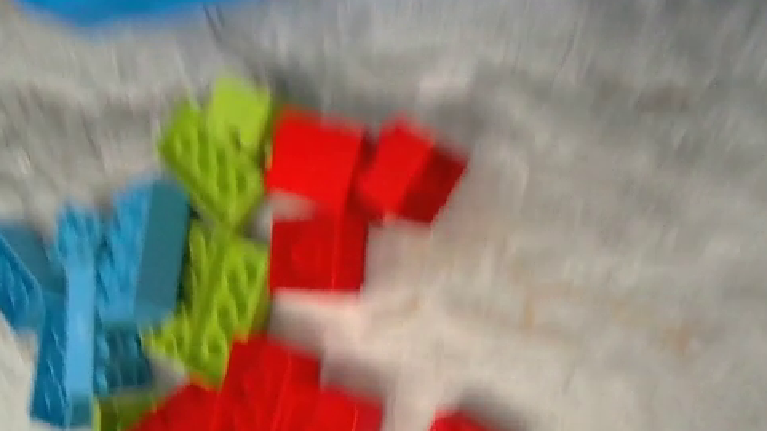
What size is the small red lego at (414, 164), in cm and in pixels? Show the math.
True size ≈ 3.1 cm
Edge pixels: (386, 215), (430, 136)
Size in pixels = √((430 - 386)² + (215 - 136)²) = 90 px
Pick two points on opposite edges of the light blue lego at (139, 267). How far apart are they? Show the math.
True size ≈ 6.5 cm
Edge pixels: (130, 324), (155, 180)
Size in pixels = √((155 - 130)² + (324 - 180)²) = 146 px
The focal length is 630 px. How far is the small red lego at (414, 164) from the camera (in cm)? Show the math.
Depth = focal length × true size / size in pixels = 630 × 3.1 / 90 = 21.7 cm
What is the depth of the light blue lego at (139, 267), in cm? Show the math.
Depth = focal length × true size / size in pixels = 630 × 6.5 / 146 = 28.0 cm
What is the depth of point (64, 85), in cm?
34.7
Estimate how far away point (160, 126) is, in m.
0.312
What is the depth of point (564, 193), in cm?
22.1
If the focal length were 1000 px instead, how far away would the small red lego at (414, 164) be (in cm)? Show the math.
Depth = focal length × true size / size in pixels = 1000 × 3.1 / 90 = 34.4 cm
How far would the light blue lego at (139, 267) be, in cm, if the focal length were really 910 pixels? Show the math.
Depth = focal length × true size / size in pixels = 910 × 6.5 / 146 = 40.5 cm
